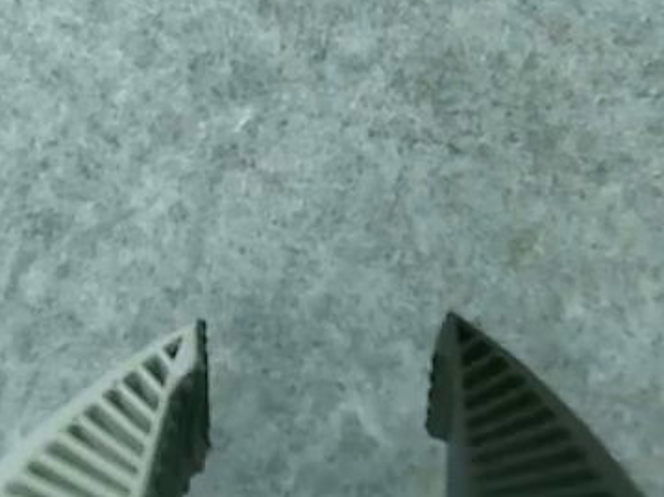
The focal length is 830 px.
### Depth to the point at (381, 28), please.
Depth: 15.8 cm.

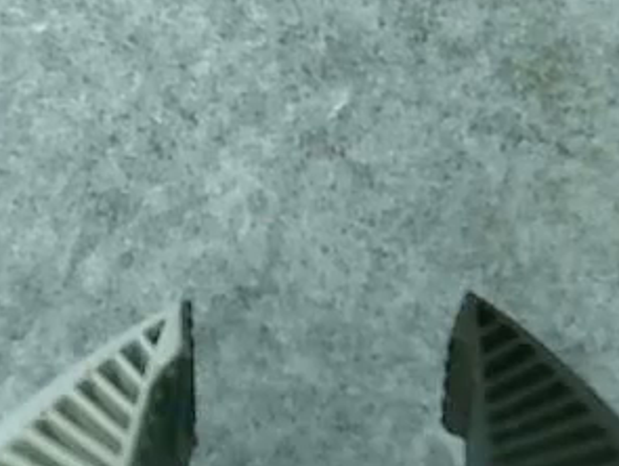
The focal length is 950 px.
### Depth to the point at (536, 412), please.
Depth: 10.6 cm.

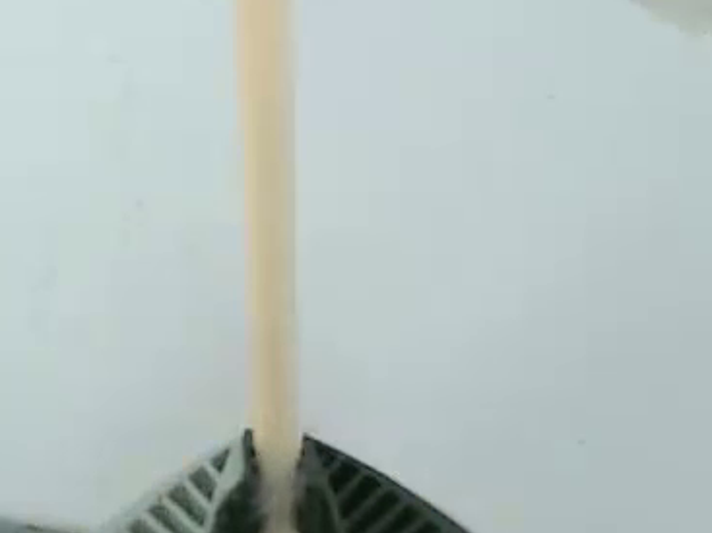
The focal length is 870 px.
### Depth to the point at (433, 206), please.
Depth: 36.5 cm.

